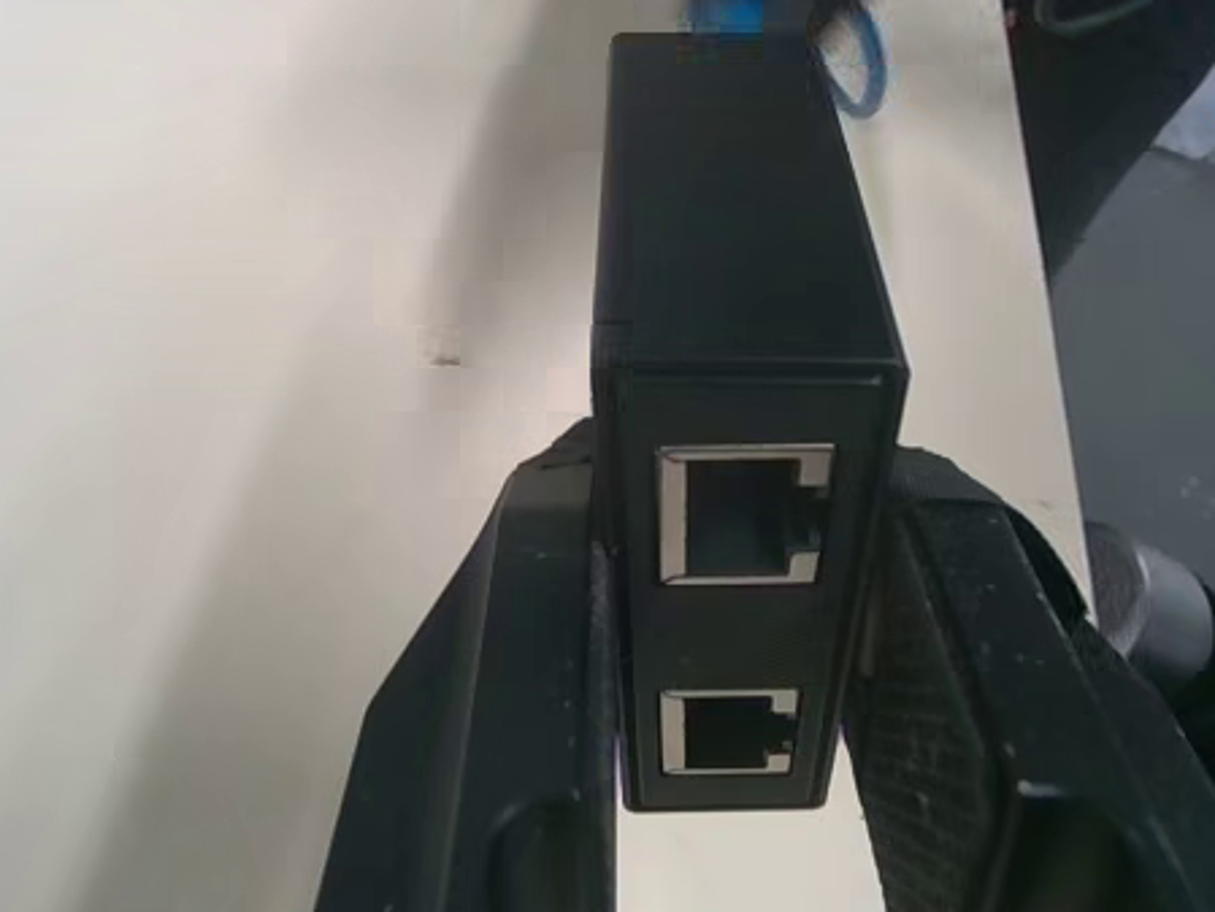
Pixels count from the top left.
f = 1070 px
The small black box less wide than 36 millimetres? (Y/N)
Y
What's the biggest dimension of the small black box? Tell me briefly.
The actual length of the small black box is close to 74 millimetres.
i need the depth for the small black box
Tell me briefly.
Looking through the camera, the small black box is about 72 millimetres away.
